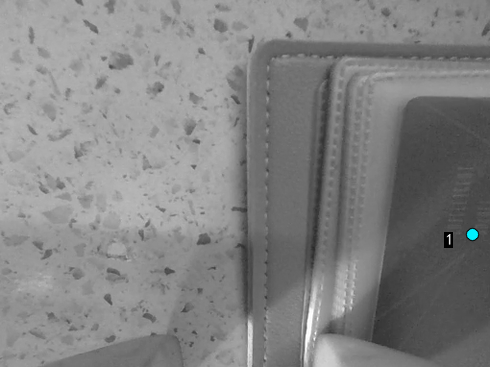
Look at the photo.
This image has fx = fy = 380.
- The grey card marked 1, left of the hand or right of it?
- Right
